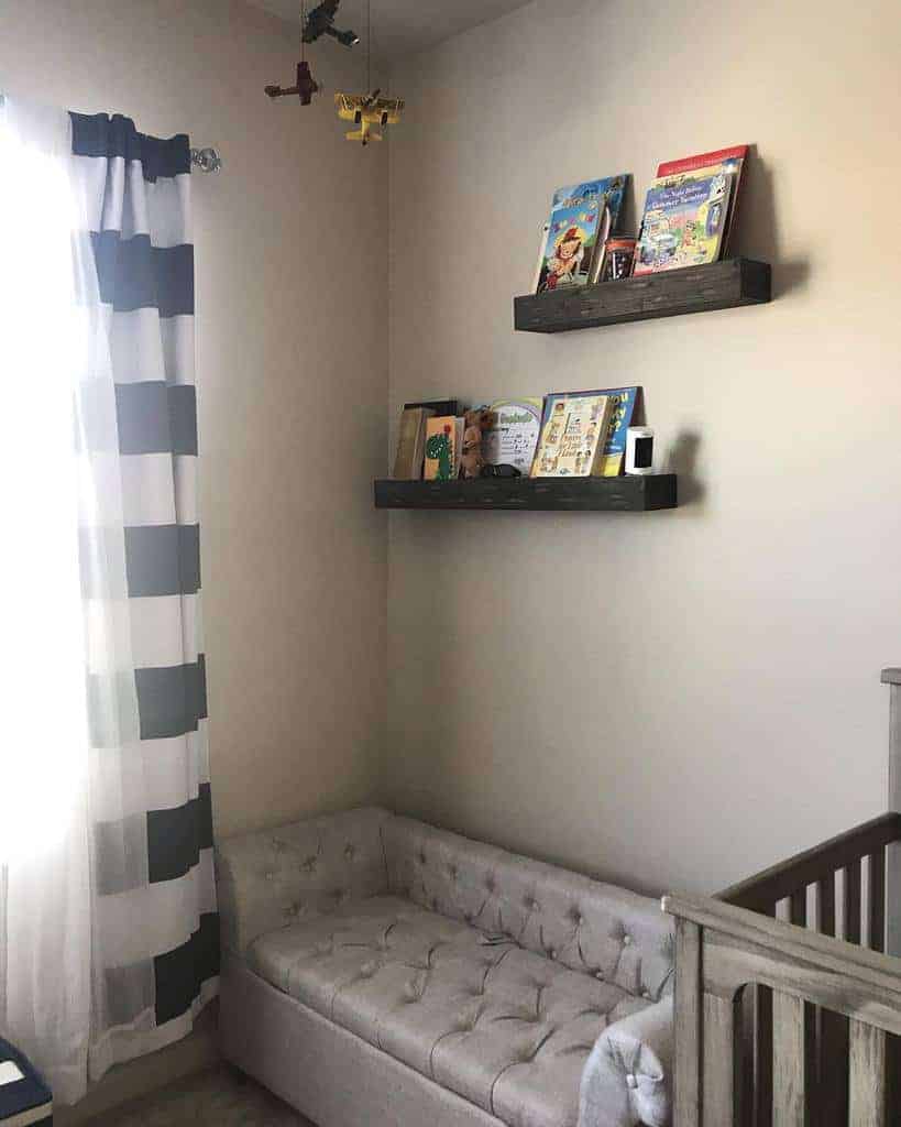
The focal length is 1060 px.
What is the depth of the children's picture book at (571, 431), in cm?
259.6
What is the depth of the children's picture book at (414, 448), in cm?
300.8
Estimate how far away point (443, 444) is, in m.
2.895
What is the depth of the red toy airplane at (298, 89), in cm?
210.4
